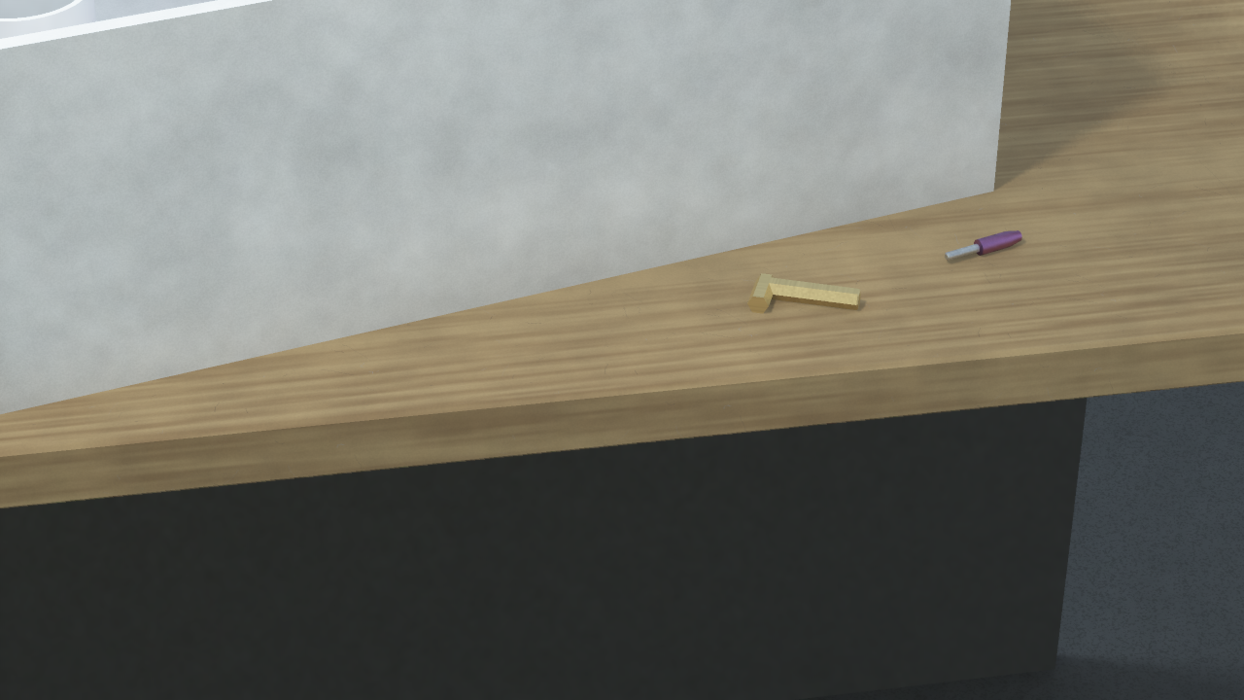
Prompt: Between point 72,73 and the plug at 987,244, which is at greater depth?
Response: the plug at 987,244

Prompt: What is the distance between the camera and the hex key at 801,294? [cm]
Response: approximately 124 centimeters

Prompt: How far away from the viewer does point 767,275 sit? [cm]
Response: approximately 125 centimeters

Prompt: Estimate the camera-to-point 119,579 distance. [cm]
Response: approximately 203 centimeters

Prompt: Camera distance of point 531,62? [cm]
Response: approximately 118 centimeters

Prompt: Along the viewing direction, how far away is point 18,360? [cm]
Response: approximately 116 centimeters

